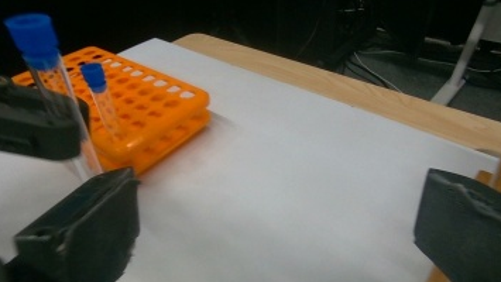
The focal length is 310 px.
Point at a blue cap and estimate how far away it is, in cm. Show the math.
Location: (30, 26)
Endpoints: (18, 46), (55, 34)
Span in pixels = √((55 - 18)² + (46 - 34)²) = 39 px
Physical span ≈ 1.5 cm
Depth = focal length × physical span / span in pixels = 310 × 1.5 / 39 = 11.9 cm
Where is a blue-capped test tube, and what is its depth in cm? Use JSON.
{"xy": [92, 71], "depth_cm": 22.9}
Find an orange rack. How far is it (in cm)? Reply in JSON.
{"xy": [161, 105], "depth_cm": 31.6}
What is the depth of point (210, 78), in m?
0.447
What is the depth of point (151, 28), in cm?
131.2
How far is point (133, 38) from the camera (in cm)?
125.3
